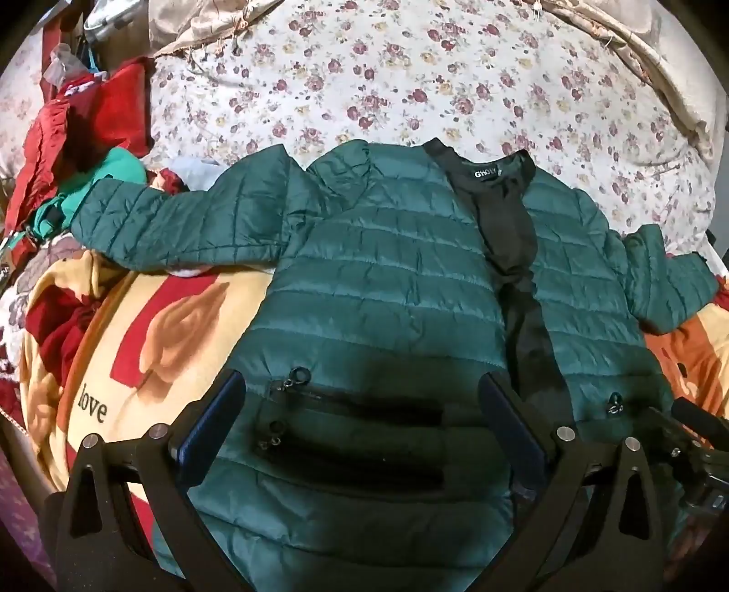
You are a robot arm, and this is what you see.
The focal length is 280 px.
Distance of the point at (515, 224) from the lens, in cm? 30.4 centimeters
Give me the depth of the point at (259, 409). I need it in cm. 16.2 centimeters
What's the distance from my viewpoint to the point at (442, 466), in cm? 13.7 centimeters
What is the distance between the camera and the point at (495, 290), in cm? 25.8 centimeters
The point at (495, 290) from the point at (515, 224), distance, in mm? 112 millimeters
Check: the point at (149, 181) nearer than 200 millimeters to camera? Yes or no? No
